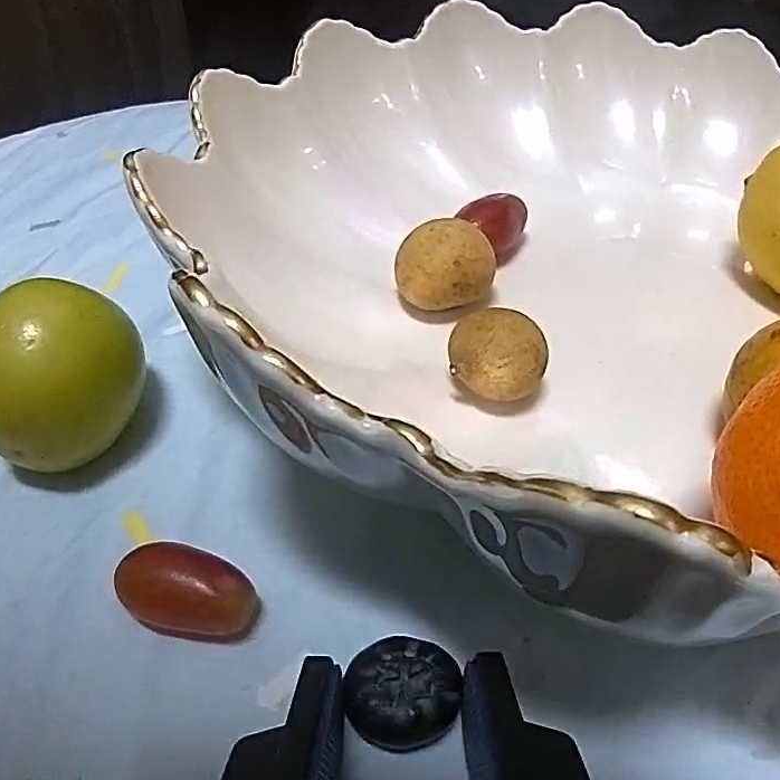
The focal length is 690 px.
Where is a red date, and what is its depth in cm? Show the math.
Position in the image: (176, 590)
Edges: (176, 635), (196, 547)
Apparent span = sqrt((196 - 176)^2 + (635 - 547)^2) = 90 px
True span: about 1.8 cm
Depth = focal length * true span / apparent span = 690 * 1.8 / 90 = 13.8 cm
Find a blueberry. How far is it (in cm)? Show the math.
Position in the image: (405, 685)
Edges: (401, 636), (401, 751)
Apparent span = 751 - 636 = 115 px
True span: about 2.1 cm
Depth = focal length * true span / apparent span = 690 * 2.1 / 115 = 12.6 cm
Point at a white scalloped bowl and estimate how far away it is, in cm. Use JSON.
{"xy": [628, 141], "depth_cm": 23.8}
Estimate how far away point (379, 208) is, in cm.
21.2
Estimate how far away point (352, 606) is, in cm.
14.1
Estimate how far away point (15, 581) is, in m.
0.14
